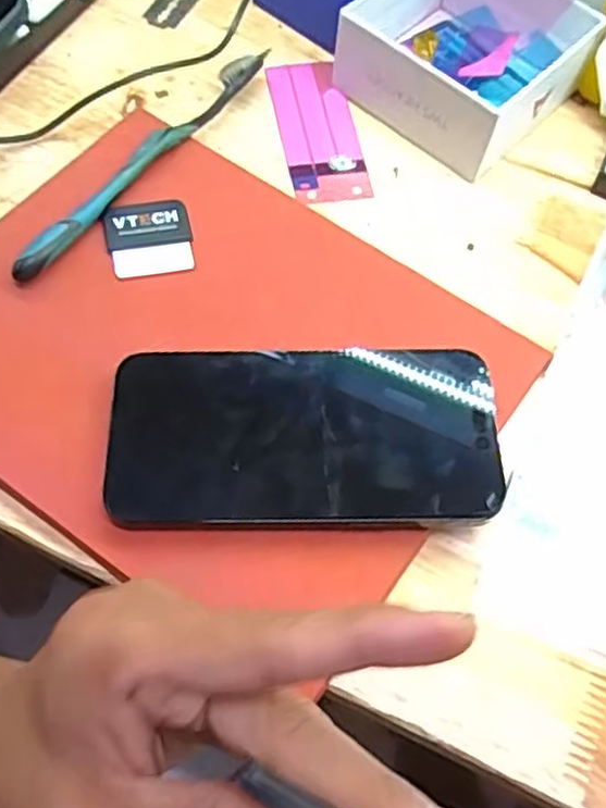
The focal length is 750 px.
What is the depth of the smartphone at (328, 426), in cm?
31.2
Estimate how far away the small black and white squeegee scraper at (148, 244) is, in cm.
35.7
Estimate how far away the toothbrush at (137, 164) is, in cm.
38.1
